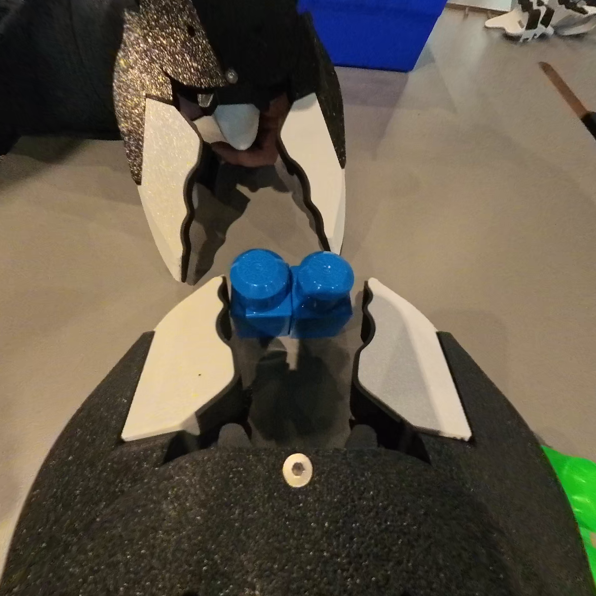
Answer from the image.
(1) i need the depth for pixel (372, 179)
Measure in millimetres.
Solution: Around 229 millimetres.
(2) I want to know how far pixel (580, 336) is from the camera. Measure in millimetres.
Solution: It's roughly 178 millimetres from the lens.
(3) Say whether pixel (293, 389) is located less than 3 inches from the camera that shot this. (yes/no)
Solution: No.
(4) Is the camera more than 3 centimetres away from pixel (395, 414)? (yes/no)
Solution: Yes.
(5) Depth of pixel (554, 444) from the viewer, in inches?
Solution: Roughly 5.8 inches from the viewpoint.
